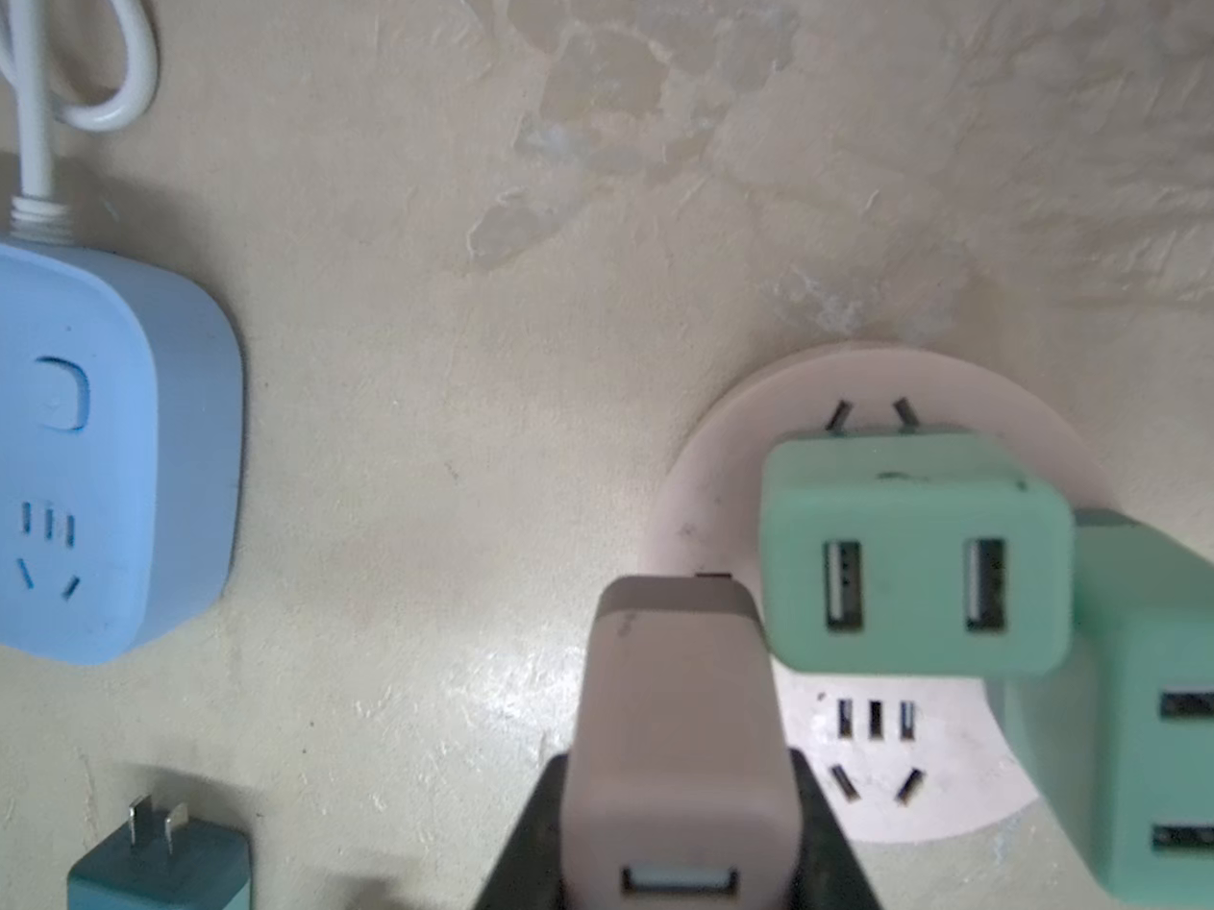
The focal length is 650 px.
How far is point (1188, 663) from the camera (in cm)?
8.1
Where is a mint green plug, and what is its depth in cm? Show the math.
Pixel: (916, 540)
Opposite edges: (759, 547), (1069, 556)
Apparent size = sqrt((1069 - 759)^2 + (556 - 547)^2) = 310 px
Real size ≈ 4.0 cm
Depth = focal length * real size / apparent size = 650 * 4.0 / 310 = 8.4 cm
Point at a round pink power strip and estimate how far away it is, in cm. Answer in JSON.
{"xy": [904, 744], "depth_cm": 13.7}
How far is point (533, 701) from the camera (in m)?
0.183
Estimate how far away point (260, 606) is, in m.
0.192
